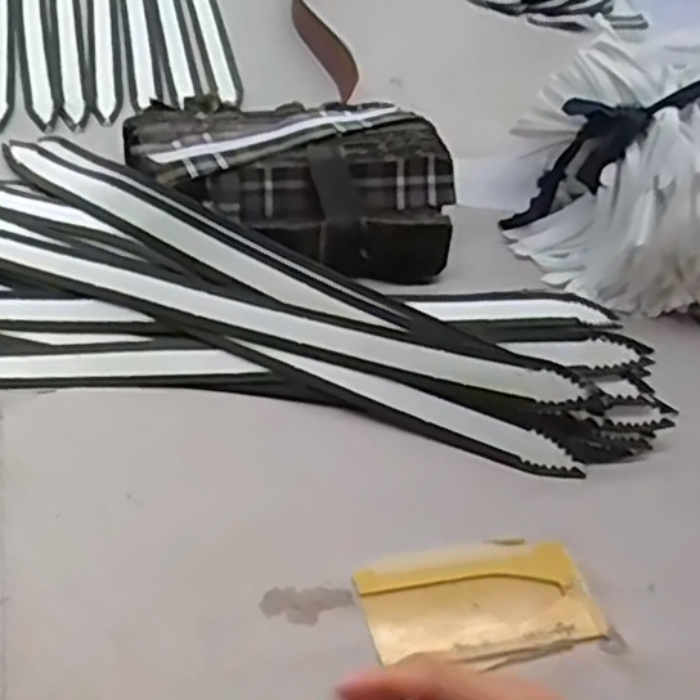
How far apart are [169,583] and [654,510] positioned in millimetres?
325

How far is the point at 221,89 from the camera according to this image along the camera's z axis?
2.909ft

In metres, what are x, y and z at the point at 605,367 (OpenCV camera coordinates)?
(0.174, 0.014, 0.582)

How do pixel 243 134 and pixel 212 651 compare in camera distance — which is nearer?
pixel 212 651

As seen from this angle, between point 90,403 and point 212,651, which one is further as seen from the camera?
point 90,403

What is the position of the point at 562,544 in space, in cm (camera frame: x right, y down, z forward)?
(13.4, 12.6, 52.3)

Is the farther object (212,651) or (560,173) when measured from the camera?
(560,173)

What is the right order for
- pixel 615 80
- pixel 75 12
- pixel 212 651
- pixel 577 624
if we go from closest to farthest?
pixel 212 651
pixel 577 624
pixel 615 80
pixel 75 12

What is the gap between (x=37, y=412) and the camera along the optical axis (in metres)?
0.537

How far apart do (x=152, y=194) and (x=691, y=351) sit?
1.442 feet

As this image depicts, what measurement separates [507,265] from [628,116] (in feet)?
0.491

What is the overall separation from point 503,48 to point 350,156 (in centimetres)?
51.2

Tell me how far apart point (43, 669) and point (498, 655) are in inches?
10.19

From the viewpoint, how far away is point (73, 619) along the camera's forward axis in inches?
16.96

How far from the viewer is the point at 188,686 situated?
0.411 meters

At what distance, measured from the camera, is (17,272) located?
23.83 inches

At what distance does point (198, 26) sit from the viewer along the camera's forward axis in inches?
38.89

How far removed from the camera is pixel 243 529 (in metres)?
0.503

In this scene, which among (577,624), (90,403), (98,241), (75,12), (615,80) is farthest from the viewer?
(75,12)

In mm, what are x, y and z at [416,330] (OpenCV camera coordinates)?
(45, -13, 582)

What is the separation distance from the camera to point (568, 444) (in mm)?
568

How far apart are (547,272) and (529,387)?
0.198 m

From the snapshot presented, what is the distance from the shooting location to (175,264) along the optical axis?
612 mm
